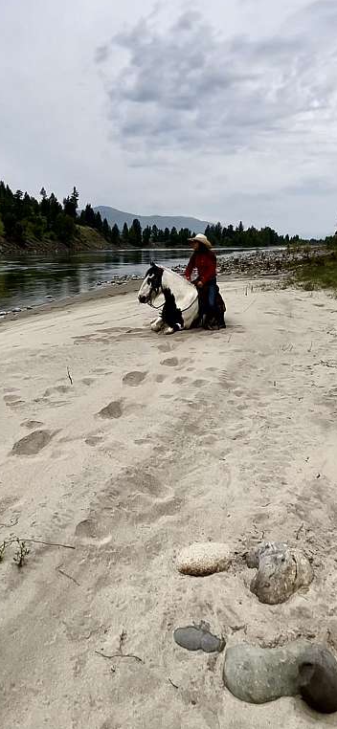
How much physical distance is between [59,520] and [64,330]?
6479 millimetres

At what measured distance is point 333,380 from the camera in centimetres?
542

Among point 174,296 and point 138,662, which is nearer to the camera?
point 138,662

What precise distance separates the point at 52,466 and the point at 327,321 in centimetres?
706

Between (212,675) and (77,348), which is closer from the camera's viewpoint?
(212,675)

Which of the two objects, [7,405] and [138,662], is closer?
[138,662]

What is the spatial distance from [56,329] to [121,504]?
6871 mm

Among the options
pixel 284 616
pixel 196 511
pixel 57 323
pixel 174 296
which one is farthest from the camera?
pixel 57 323

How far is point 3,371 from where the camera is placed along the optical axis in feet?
20.3

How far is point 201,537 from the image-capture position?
293 centimetres

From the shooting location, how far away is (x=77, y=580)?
2.64 meters

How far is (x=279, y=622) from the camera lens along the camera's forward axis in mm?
2284

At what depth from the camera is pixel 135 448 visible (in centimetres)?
399

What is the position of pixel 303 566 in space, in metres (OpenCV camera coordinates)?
(0.73, 1.05, 2.53)

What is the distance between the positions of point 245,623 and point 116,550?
88 centimetres

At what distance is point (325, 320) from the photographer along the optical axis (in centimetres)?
929

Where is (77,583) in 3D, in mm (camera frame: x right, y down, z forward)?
(-485, 1139, 2619)

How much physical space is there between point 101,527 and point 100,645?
33.0 inches

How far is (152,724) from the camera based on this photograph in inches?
74.8

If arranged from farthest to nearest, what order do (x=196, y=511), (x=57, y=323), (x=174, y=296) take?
1. (x=57, y=323)
2. (x=174, y=296)
3. (x=196, y=511)

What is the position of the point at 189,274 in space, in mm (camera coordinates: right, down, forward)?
(430, -1913, 8886)

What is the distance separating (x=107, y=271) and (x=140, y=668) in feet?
118

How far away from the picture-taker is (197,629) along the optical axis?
229cm
